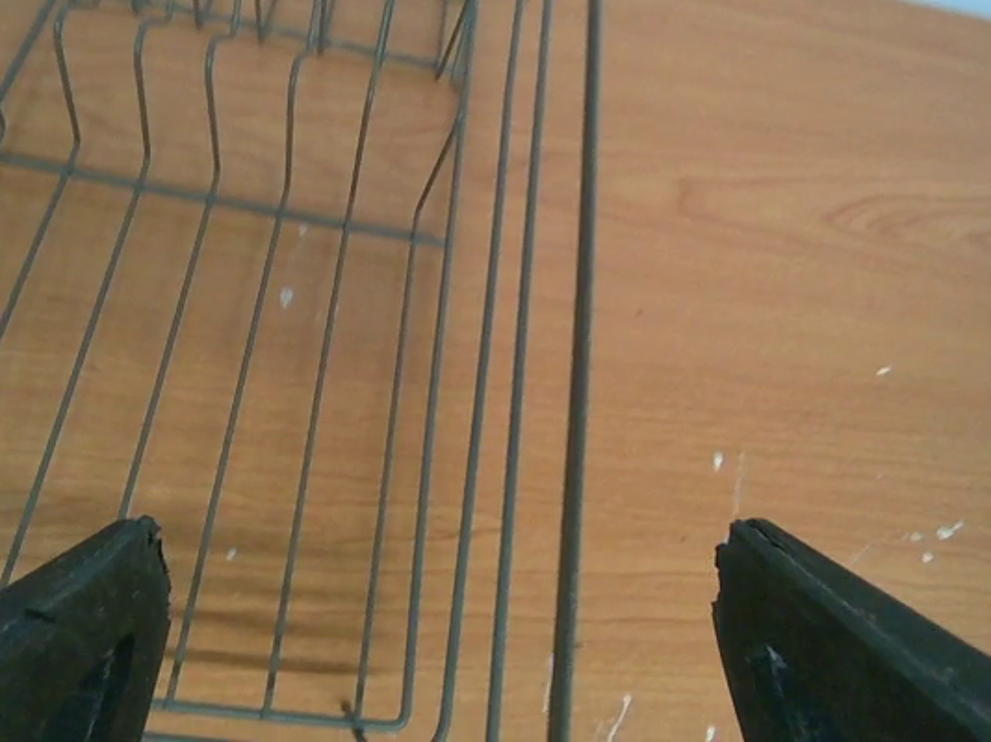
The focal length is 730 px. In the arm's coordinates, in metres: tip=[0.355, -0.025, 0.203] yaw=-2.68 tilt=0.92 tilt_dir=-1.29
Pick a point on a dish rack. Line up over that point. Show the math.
Dish rack: pixel (134, 240)
Going straight down, the gripper lands at: (321, 625)
Gap right in the picture ≈ -0.092 m
Gap up in the picture ≈ 0.151 m
Picture right, in the arm's axes = (cos(yaw), sin(yaw)) = (cos(-2.68), sin(-2.68)) = (-0.895, -0.445)
Picture up, in the arm's axes = (-sin(yaw), cos(yaw)) = (0.445, -0.895)
Move = gap right · picture right + gap up · picture up = -0.092 · (-0.895, -0.445) + 0.151 · (0.445, -0.895) = (0.150, -0.094) m
Goal = tip + move = (0.355, -0.025) + (0.150, -0.094) = (0.505, -0.119) m
Length of the move = √(0.150² + (-0.094)²) = 0.177 m
Lined up before the move (within 0.02 m)? 0.177 ≥ 0.02, so no
